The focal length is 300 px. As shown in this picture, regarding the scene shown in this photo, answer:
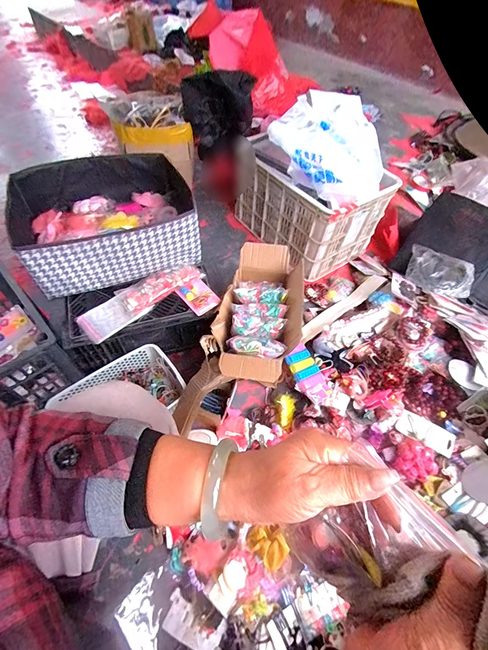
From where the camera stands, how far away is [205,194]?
61.40 inches

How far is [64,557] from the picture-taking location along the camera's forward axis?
31.8 cm

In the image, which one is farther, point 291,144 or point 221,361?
point 291,144

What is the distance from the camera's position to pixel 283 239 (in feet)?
3.67

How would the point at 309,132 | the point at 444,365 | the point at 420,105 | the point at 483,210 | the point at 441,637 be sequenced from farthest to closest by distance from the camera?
1. the point at 420,105
2. the point at 483,210
3. the point at 309,132
4. the point at 444,365
5. the point at 441,637

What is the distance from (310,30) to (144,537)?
2.93 meters

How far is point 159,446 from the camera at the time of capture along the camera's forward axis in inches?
10.03

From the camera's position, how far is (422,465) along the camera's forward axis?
0.69 metres

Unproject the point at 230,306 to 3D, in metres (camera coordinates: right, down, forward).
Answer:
(-0.033, -0.047, 0.754)

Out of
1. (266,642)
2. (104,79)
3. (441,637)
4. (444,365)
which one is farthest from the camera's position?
(104,79)

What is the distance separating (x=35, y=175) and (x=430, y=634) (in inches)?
43.84

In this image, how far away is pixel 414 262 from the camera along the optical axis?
41.37 inches

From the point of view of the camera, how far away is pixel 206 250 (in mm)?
1193

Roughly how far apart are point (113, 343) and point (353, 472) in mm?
695

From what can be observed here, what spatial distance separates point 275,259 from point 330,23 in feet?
7.27

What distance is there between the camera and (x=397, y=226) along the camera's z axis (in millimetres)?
1151

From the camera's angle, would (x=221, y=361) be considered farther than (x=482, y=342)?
No

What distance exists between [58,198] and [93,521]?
99.1 cm

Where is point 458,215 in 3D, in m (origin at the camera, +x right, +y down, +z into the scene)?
(0.772, -0.392, 1.077)

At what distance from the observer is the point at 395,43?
5.768ft

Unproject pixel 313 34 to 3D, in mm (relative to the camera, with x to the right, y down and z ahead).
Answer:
(480, -1994, 2059)

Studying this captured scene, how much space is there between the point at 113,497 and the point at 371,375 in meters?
0.78

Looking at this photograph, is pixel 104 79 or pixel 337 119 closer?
pixel 337 119
